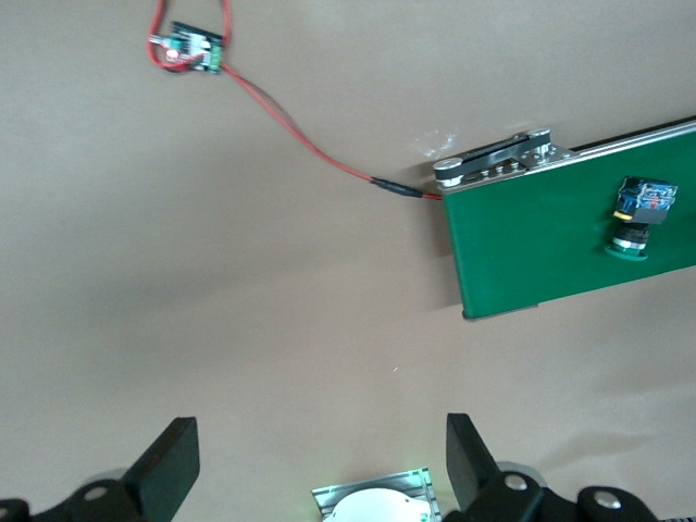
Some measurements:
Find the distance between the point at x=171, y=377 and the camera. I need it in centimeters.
58.0
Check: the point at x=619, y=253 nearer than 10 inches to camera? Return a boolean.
false
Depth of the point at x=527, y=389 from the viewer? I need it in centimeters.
60.8
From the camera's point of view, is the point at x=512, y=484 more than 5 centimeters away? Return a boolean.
true
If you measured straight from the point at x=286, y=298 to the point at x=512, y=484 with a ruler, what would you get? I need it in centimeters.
44.4
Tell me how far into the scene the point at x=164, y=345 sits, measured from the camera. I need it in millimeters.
556
